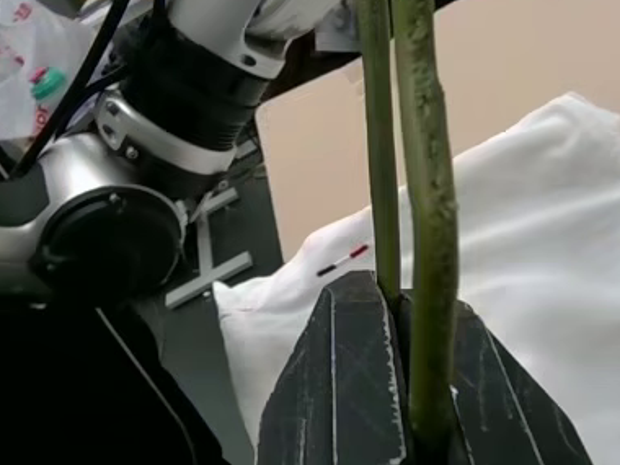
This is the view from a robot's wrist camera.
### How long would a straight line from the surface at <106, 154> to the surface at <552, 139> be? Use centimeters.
I get 24.6 cm.

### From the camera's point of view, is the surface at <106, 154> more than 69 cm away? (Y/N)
N

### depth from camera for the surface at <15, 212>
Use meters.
Roughly 0.279 m from the viewpoint.

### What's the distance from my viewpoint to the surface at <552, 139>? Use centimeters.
The camera is 37.4 cm from the surface at <552, 139>.

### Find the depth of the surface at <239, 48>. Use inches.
I'd estimate 10.5 in.

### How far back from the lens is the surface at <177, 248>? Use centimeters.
I'd say 29.3 cm.

